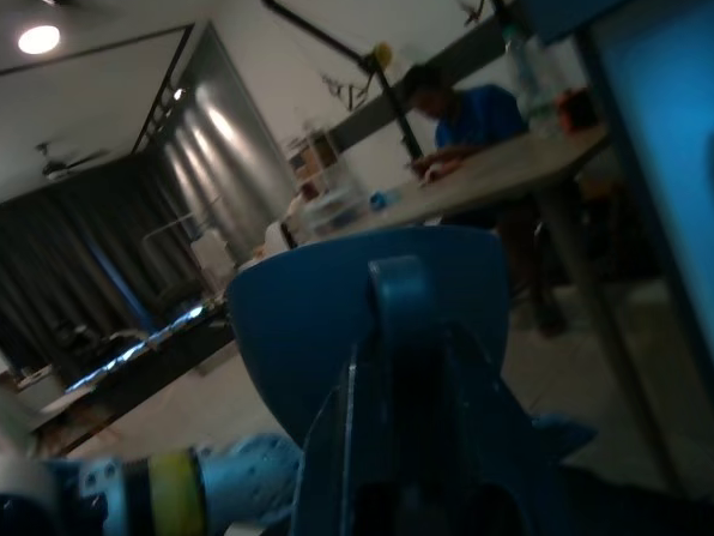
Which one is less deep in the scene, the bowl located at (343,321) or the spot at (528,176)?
bowl located at (343,321)
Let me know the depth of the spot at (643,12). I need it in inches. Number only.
17.1
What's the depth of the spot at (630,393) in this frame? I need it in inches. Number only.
34.3
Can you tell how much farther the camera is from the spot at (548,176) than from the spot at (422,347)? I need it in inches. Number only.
26.2
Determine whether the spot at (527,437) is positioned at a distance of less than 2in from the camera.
No.
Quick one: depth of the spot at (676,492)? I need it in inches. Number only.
37.7
